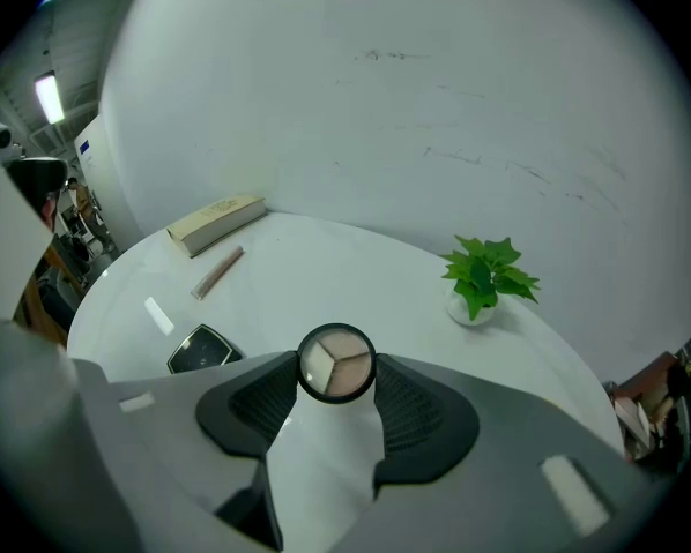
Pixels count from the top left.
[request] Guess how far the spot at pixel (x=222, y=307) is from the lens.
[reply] About 207 millimeters
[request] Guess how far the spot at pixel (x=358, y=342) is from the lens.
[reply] About 104 millimeters
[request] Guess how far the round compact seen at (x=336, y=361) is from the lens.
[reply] About 99 millimeters
